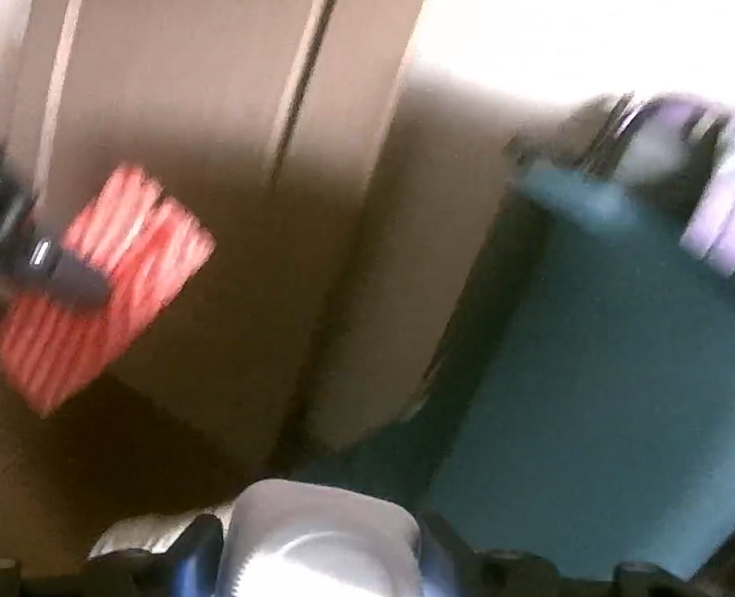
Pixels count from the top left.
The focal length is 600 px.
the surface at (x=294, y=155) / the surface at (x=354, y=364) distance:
34.2 cm
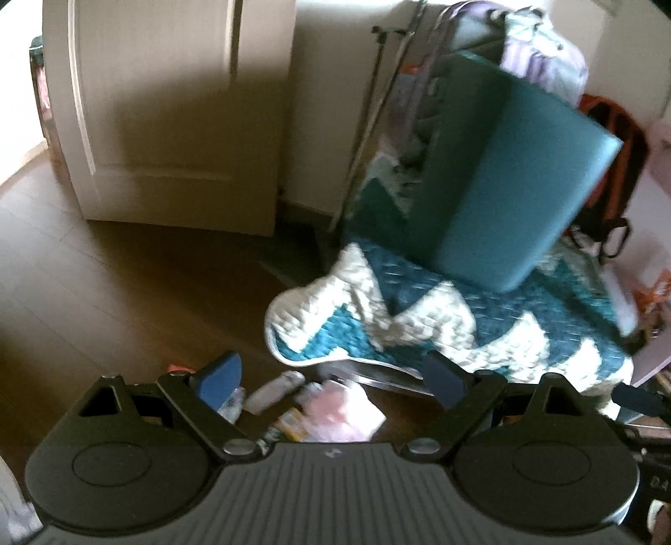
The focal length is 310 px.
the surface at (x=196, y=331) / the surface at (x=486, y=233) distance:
69.2 cm
